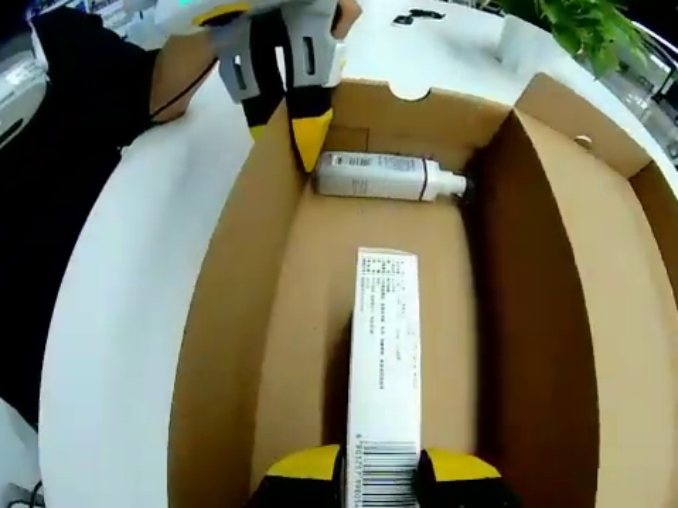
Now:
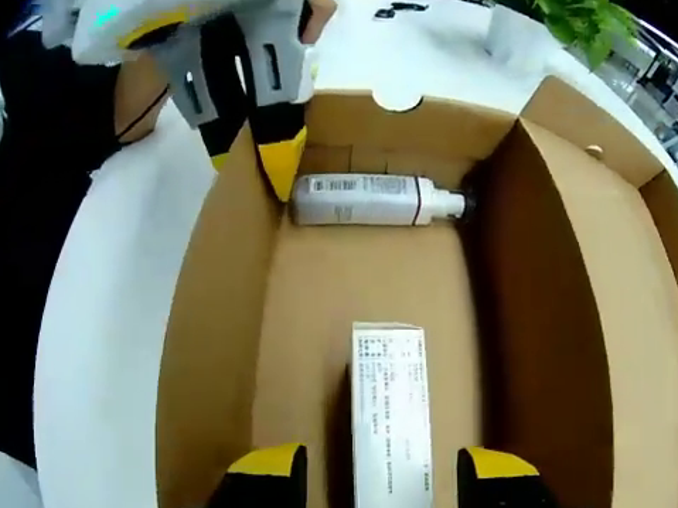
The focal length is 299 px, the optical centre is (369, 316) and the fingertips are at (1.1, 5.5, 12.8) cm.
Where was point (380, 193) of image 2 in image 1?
[392, 169]
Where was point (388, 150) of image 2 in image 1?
[400, 135]
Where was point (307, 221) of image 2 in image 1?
[328, 191]
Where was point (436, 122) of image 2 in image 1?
[442, 111]
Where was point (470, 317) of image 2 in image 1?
[468, 289]
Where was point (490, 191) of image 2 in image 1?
[488, 175]
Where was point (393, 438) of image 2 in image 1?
[387, 338]
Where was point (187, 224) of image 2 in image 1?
[222, 189]
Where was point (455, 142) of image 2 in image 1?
[458, 130]
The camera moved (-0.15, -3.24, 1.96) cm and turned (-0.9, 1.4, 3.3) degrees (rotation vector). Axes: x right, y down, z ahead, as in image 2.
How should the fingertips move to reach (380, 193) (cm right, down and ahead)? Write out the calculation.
Same point in image 1: (392, 169)
Lens distortion: too large to triangulate
Depth ≈ 17.9 cm
Right of the camera ≈ 0.7 cm
Down from the camera ≈ -7.8 cm
From the fingertips = (right, down, depth) − fingertips = (0.7, -7.8, 17.9) − (1.1, 5.5, 12.8) = (-0.4, -13.3, 5.1) cm
Would closing now pinch that exact spot? no
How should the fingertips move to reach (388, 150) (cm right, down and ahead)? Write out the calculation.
Same point in image 1: (400, 135)
Lens distortion: too large to triangulate
Depth ≈ 17.0 cm
Right of the camera ≈ 1.2 cm
Down from the camera ≈ -10.6 cm
From the fingertips = (right, down, depth) − fingertips = (1.2, -10.6, 17.0) − (1.1, 5.5, 12.8) = (0.1, -16.1, 4.2) cm
Would closing now pinch that exact spot? no
